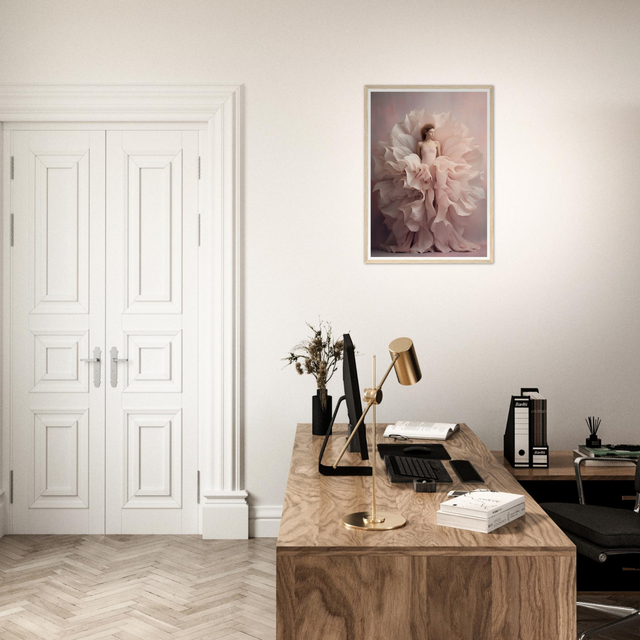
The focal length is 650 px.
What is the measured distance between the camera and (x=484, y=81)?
382 centimetres

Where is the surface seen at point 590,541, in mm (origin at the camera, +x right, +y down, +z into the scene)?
(1079, 884, 2618)

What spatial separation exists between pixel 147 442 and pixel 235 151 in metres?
1.83

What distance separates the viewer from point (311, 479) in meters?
2.40

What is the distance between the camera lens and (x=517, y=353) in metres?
3.89

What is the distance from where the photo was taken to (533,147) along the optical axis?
12.6 feet

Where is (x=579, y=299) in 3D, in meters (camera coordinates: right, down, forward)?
(1.54, -0.12, 3.87)

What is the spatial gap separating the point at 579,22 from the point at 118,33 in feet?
8.89

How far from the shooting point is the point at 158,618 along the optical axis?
294cm

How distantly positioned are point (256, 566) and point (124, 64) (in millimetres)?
2944

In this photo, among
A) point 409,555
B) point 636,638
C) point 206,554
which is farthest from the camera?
point 206,554

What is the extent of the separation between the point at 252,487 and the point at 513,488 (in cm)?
202

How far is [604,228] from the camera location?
385 cm

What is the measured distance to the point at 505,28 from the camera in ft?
12.5

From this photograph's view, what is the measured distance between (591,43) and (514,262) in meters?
1.36

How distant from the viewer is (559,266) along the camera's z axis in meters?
3.86

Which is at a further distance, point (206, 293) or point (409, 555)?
point (206, 293)

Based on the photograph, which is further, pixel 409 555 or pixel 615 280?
pixel 615 280

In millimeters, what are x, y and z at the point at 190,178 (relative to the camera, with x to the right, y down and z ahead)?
(-782, -851, 3921)

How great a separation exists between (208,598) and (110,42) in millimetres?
3113

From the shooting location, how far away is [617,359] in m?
3.88

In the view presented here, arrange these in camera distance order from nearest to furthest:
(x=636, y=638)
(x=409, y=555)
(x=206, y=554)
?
(x=409, y=555), (x=636, y=638), (x=206, y=554)

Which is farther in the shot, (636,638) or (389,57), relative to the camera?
(389,57)
